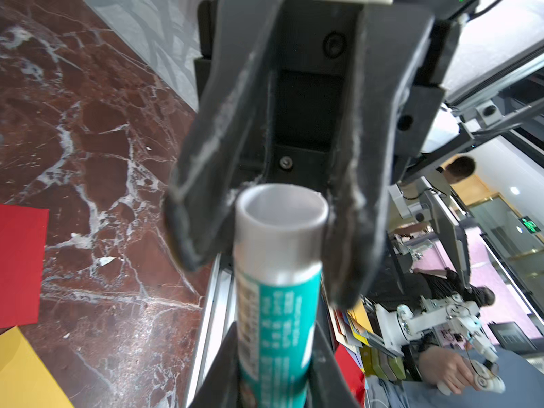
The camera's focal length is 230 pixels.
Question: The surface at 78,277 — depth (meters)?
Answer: 0.253

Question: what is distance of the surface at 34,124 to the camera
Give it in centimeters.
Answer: 28.2

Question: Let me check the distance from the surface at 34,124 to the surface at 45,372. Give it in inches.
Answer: 10.2

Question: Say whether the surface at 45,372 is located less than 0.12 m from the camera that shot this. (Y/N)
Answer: N

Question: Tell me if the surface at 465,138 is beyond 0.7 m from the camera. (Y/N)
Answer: N

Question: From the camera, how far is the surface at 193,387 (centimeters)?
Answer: 29.7

